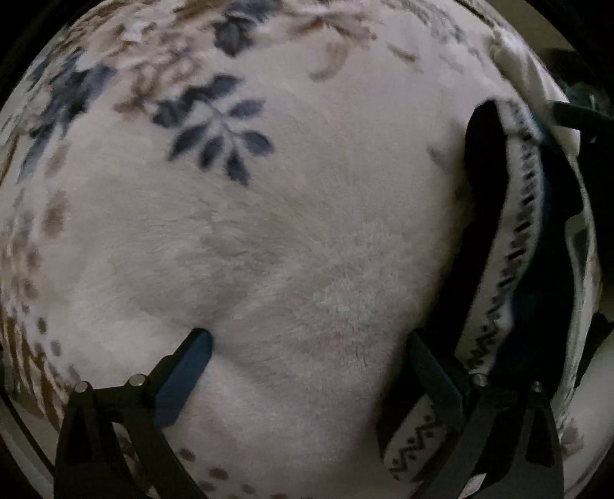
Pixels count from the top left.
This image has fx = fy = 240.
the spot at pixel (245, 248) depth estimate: 4 inches
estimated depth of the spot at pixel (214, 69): 4 inches
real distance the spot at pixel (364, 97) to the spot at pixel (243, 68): 3 inches
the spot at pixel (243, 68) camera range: 4 inches
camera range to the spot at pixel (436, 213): 5 inches
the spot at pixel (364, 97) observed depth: 4 inches
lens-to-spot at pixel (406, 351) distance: 4 inches
